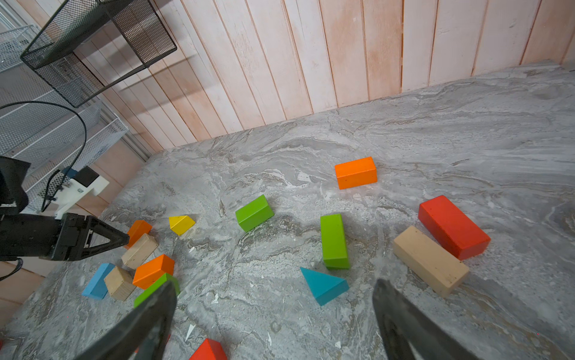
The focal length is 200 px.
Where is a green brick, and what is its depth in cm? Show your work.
Pixel: (334, 248)
Edge pixels: (322, 244), (345, 240)
Size in pixels = √((345 − 322)² + (244 − 240)²) = 23 px
True size ≈ 2.9 cm
Distance = focal length × true size ÷ size in pixels = 200 × 2.9 ÷ 23 = 25.2 cm
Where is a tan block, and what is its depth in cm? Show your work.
Pixel: (428, 259)
Edge pixels: (416, 274), (440, 245)
Size in pixels = √((440 − 416)² + (274 − 245)²) = 38 px
True size ≈ 3.7 cm
Distance = focal length × true size ÷ size in pixels = 200 × 3.7 ÷ 38 = 19.5 cm
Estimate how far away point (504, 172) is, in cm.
25.8
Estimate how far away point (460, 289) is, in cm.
20.4
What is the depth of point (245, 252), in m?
0.342
